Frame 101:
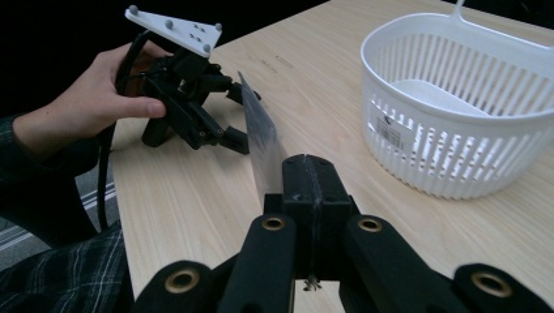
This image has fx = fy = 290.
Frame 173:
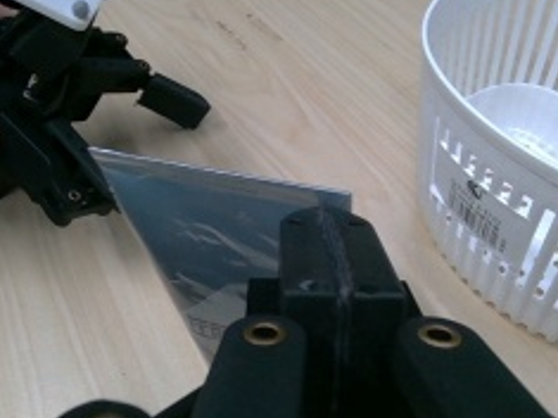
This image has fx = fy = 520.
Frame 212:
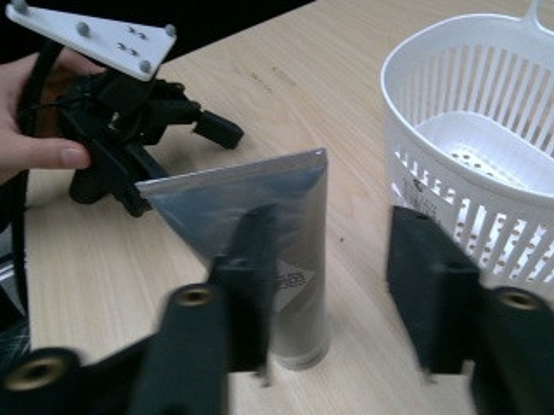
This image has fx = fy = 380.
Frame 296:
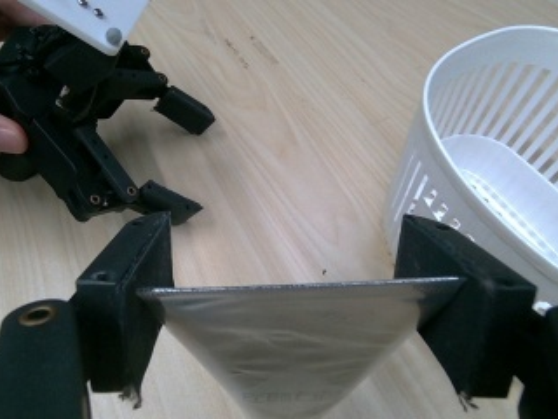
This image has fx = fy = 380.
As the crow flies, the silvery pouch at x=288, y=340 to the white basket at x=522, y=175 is 23 centimetres.
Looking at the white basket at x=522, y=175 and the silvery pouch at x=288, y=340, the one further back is the white basket.
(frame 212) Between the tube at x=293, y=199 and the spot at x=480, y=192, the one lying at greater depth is the spot at x=480, y=192.
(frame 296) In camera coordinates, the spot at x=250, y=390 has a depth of 9 centimetres.
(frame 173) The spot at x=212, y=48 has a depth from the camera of 39 centimetres.
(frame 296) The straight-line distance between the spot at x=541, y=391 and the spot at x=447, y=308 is 2 centimetres.
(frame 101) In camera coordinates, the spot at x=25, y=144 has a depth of 29 centimetres.
